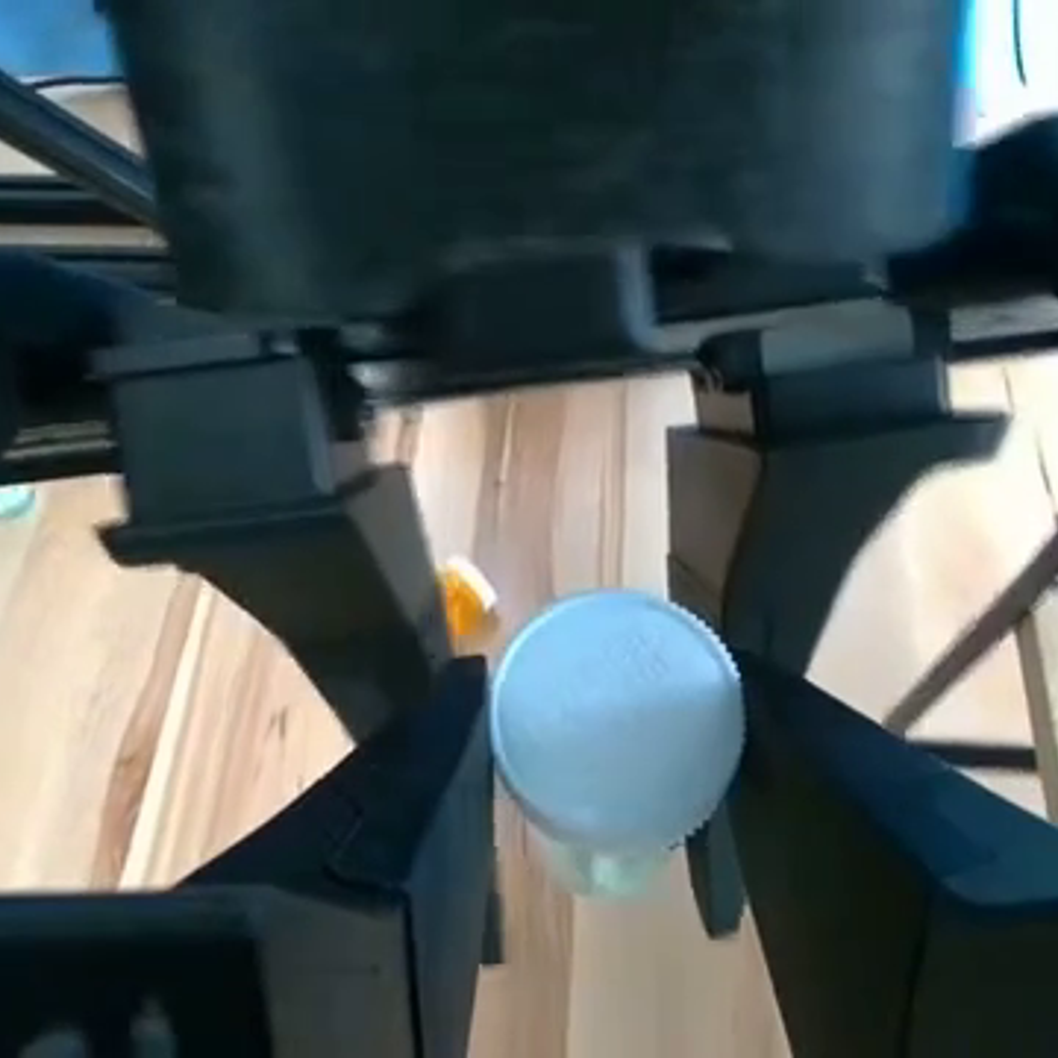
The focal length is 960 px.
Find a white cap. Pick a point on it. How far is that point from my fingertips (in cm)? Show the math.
Where the fingertips would meet: at (615, 693), depth ≈ 10.9 cm
White cap: at (618, 718), depth ≈ 9.6 cm
Forward = object depth − fingertip depth = 9.6 − 10.9 = -1.3 cm
Right of the fingertips ≈ -0.1 cm
Down from the fingertips ≈ 0.0 cm
Straight-line distance = √(forward² + right² + down²) = √((-1.3)² + (-0.1)² + 0.0²) = 1.3 cm
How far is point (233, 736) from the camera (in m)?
0.389
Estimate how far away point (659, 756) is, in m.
0.094
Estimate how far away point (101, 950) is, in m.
0.035
